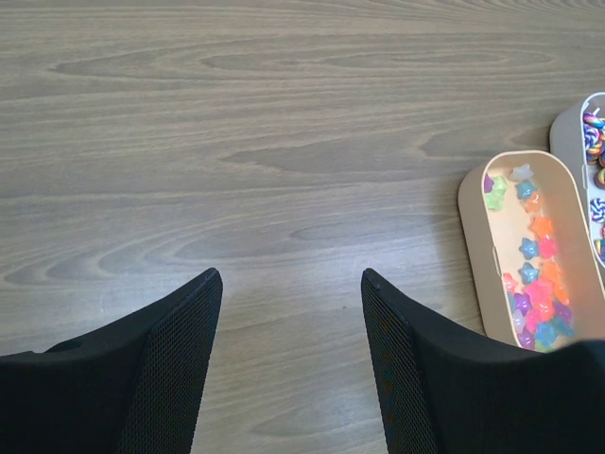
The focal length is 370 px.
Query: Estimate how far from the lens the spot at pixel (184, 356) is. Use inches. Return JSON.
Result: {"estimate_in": 4.1}
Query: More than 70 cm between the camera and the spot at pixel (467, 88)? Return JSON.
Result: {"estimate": false}
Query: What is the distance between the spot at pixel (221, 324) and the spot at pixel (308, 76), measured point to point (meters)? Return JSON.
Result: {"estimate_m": 0.239}
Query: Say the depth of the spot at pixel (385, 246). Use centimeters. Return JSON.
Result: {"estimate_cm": 33.5}
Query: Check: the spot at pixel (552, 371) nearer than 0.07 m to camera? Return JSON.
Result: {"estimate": true}
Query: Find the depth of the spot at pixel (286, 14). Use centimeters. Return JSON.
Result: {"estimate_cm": 35.8}
